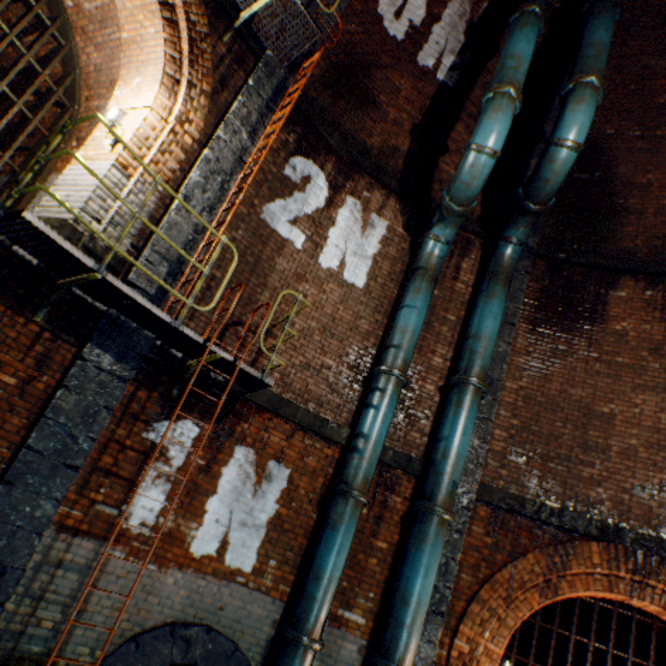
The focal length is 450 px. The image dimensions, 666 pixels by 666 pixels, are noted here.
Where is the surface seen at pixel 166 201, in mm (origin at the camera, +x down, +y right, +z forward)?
(-1803, -2335, 6448)

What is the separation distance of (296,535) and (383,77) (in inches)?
343

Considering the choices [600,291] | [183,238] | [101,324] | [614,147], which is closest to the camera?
[101,324]

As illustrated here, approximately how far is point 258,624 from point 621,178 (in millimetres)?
10603

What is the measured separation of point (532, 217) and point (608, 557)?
5519mm

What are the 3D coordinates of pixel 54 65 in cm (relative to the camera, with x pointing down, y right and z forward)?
(-443, -468, 792)

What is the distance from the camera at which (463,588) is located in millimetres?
6503

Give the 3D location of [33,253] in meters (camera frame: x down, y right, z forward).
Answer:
(-0.85, -3.28, 4.93)

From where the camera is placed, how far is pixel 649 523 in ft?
21.7

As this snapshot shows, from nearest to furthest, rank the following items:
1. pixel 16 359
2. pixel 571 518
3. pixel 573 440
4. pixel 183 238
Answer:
pixel 16 359 < pixel 183 238 < pixel 571 518 < pixel 573 440

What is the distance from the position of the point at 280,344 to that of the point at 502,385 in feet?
13.0

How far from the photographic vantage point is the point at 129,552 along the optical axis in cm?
542

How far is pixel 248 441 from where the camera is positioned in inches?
259

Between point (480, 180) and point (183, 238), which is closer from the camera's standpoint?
point (183, 238)

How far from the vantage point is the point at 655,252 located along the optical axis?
8.97 meters

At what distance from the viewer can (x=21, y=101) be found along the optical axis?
7495 millimetres

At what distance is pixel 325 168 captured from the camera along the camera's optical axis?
8.56 m

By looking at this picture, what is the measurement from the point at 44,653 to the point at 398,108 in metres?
10.6

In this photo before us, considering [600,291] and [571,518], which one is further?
[600,291]

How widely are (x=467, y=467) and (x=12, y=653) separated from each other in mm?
6435

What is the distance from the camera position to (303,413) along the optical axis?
699cm

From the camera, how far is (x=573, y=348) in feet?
27.3

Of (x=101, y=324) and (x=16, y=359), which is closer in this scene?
(x=16, y=359)
